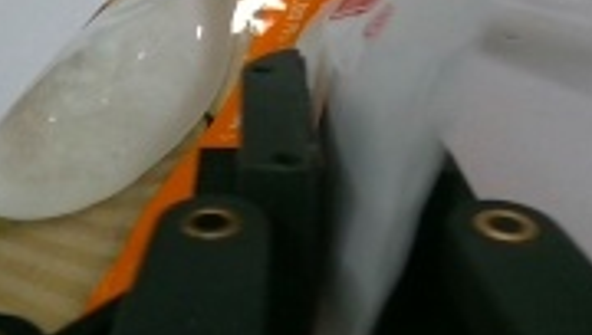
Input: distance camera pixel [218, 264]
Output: 0.066 meters
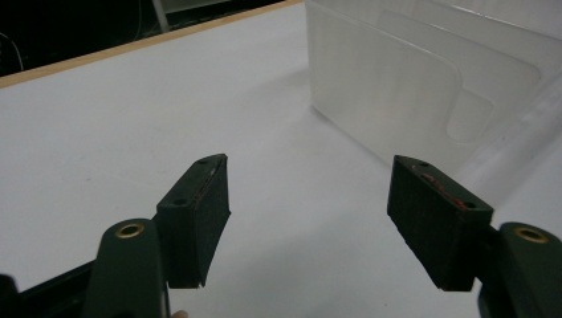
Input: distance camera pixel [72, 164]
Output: 0.220 meters
